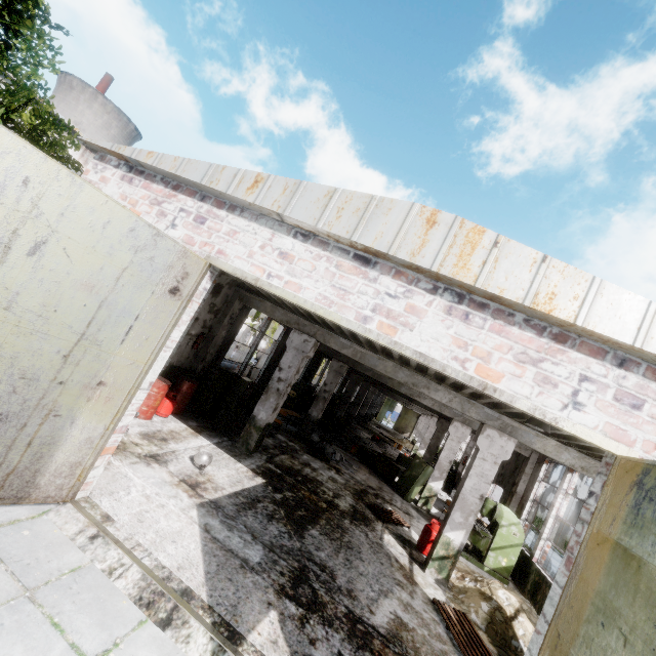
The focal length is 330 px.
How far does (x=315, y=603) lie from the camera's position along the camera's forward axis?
509 centimetres

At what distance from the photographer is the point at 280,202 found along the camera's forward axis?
4672mm

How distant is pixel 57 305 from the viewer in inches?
148

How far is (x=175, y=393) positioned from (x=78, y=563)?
219 inches

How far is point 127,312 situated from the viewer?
4.32m

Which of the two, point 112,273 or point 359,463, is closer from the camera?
point 112,273

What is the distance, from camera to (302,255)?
15.3 feet

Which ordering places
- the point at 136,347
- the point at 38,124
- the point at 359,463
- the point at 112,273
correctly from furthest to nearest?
the point at 359,463 → the point at 38,124 → the point at 136,347 → the point at 112,273

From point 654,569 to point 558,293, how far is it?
243 centimetres

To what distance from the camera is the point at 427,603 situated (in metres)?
6.78

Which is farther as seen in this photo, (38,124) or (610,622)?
(38,124)

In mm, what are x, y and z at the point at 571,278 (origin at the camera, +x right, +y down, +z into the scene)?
(2648, -541, 3568)

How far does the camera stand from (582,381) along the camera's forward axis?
3525 millimetres

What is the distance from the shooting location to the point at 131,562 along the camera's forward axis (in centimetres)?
414

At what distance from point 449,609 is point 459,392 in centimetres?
506

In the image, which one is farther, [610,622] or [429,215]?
[429,215]

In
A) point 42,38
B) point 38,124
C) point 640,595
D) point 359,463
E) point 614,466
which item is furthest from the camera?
point 359,463

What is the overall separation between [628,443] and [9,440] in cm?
676

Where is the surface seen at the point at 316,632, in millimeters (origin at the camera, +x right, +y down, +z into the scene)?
(-163, 4224, 4543)

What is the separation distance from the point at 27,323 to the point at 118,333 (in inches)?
35.8

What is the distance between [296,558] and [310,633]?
1543mm

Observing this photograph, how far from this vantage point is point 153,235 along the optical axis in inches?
168

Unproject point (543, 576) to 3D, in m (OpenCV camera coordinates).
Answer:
(6.14, 7.07, 9.33)
